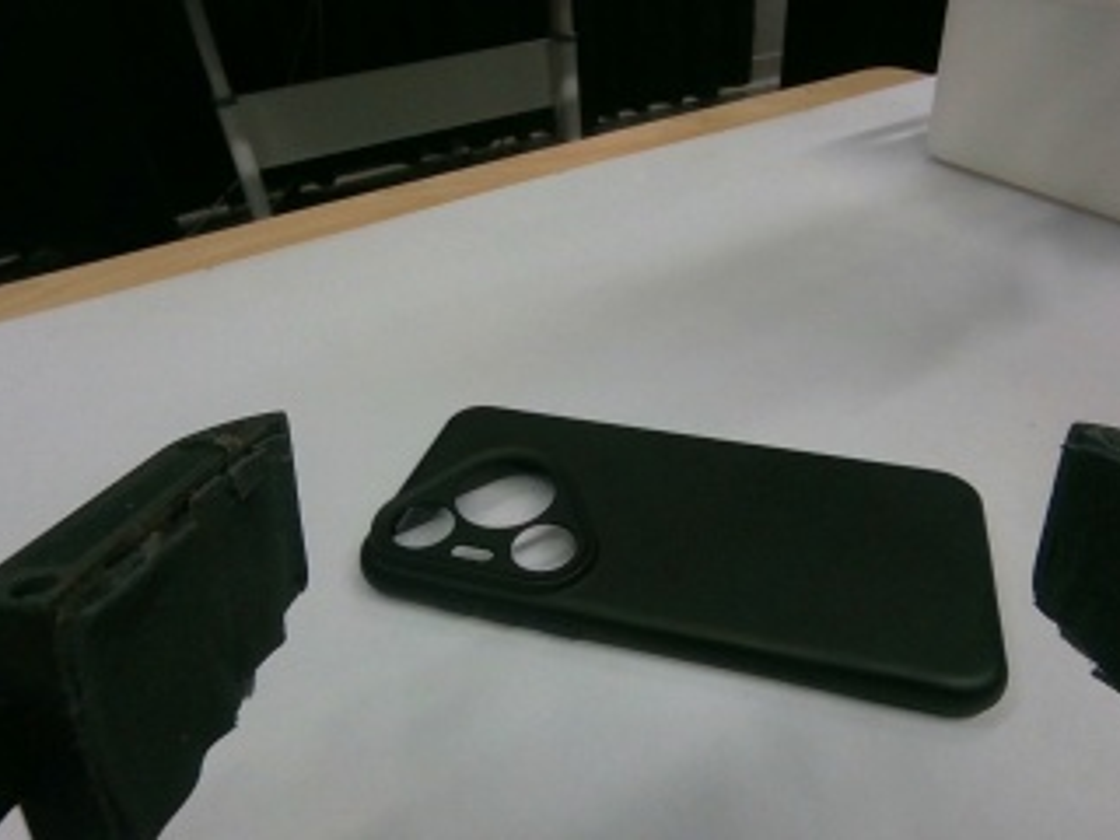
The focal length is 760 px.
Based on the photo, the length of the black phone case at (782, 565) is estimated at 163 mm.
